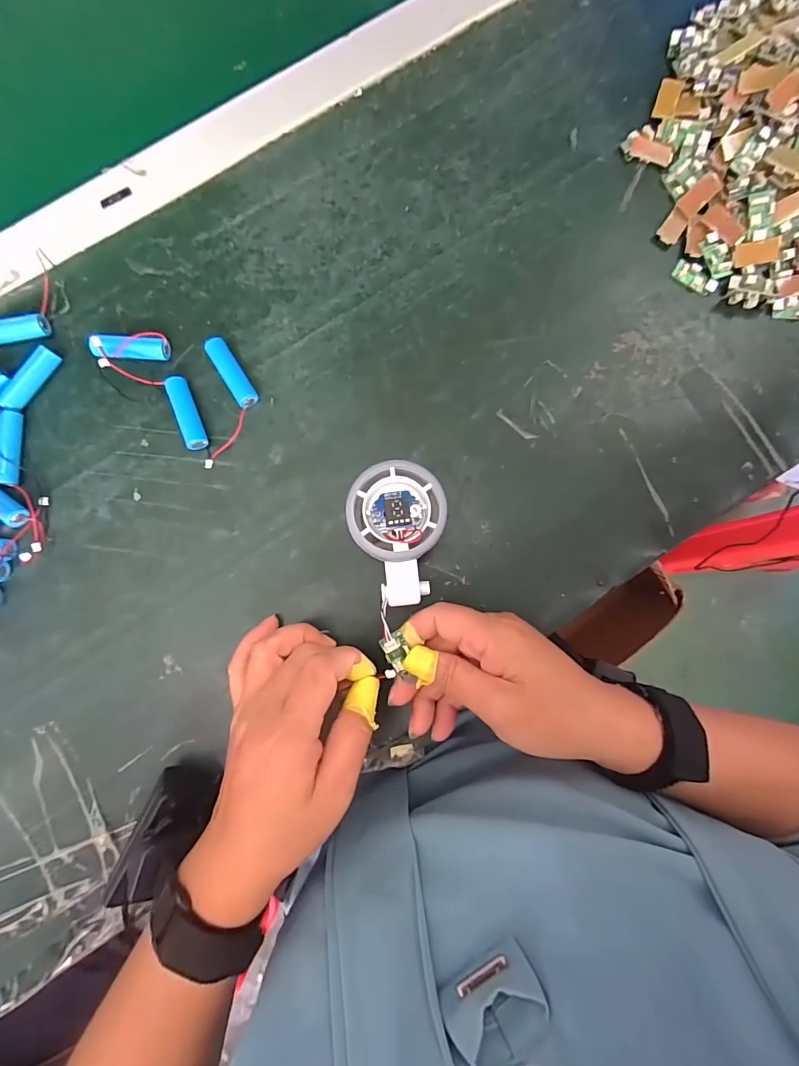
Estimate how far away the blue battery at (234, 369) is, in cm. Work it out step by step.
Opposite edges: (210, 338), (252, 406)
Real size ≈ 5.5 cm
Size in the image = √((252 − 210)² + (406 − 338)²) = 80 px
Focal length ≈ 450 px
Depth = focal length × real size ÷ size in the image = 450 × 5.5 ÷ 80 = 30.9 cm
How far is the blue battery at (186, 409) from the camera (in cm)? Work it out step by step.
Opposite edges: (172, 376), (199, 451)
Real size ≈ 5.5 cm
Size in the image = √((199 − 172)² + (451 − 376)²) = 80 px
Depth = focal length × real size ÷ size in the image = 450 × 5.5 ÷ 80 = 30.9 cm
